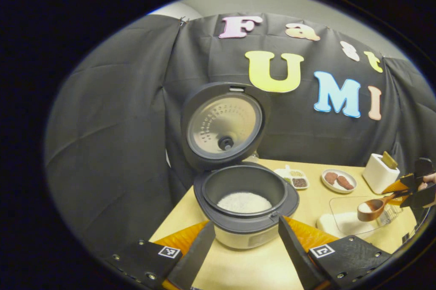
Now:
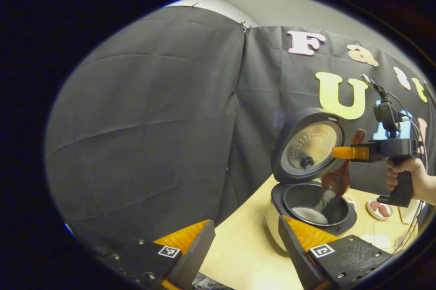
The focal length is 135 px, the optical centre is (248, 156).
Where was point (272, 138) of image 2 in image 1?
hidden
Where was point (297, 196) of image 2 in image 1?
[222, 182]
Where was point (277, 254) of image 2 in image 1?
[225, 248]
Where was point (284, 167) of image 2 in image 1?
[199, 153]
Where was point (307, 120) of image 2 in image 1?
[202, 95]
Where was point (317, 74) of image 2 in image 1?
[247, 54]
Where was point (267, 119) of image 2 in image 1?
hidden
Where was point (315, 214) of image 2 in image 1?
[255, 198]
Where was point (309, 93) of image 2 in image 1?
[238, 73]
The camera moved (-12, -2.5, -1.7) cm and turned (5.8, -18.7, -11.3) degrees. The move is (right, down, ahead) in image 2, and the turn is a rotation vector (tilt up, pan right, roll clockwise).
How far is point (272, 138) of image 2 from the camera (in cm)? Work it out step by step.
Match in image 1: hidden, so can't triangulate
Depth ≈ 85.4 cm
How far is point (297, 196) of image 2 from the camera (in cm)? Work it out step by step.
Match in image 1: (222, 182)
Lens distortion: too large to triangulate
Depth ≈ 41.4 cm
